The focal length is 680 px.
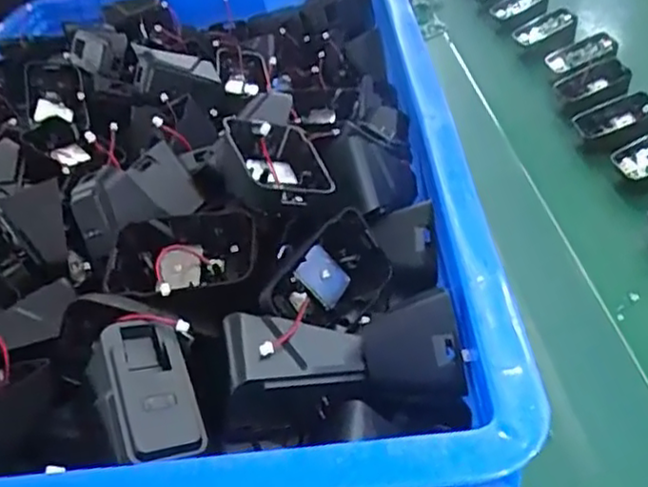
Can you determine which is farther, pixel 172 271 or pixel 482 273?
pixel 172 271

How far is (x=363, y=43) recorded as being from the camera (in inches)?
26.12

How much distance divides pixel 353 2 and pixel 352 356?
0.525 meters

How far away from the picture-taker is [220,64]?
0.612m

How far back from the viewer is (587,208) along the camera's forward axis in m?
0.550

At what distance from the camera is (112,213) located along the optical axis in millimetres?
353

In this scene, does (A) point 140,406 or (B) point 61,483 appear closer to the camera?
(B) point 61,483

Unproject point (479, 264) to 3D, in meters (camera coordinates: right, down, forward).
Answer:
(0.067, 0.009, 0.288)

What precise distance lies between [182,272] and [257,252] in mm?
40

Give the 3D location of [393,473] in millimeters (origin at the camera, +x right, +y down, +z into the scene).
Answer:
(22, 72, 213)

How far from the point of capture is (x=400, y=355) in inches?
11.03

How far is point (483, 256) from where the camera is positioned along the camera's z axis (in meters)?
0.292

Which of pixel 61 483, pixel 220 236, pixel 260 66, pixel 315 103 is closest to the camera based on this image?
pixel 61 483

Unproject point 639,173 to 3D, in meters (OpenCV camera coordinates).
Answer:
(0.261, -0.057, 0.545)

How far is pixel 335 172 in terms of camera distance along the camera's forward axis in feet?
1.173

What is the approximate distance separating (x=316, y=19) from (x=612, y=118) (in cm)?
30.9

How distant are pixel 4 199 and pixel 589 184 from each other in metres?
0.460

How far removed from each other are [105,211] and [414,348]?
0.581 feet

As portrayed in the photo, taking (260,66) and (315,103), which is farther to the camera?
(260,66)

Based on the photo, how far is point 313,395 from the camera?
27.9 cm

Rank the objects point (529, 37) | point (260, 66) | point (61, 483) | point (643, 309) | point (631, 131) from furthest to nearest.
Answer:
point (529, 37) > point (260, 66) > point (631, 131) > point (643, 309) > point (61, 483)

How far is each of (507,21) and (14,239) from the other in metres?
0.671

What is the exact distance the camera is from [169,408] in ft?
0.875
